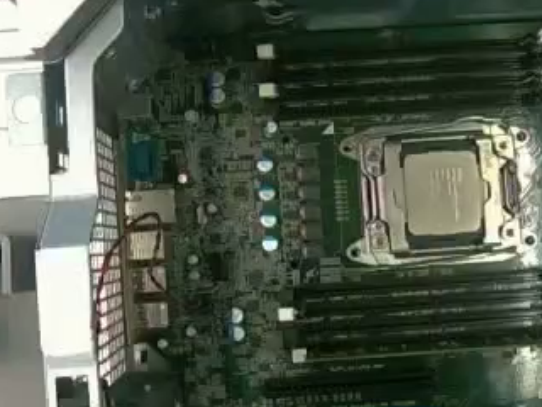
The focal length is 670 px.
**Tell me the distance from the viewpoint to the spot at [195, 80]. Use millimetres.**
361 millimetres

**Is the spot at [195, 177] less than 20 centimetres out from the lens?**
no

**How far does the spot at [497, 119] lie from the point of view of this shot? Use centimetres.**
35.7 centimetres

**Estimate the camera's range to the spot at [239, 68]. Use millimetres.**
361 millimetres

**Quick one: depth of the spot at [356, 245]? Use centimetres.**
35.5 centimetres

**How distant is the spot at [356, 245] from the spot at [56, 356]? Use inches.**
7.4 inches

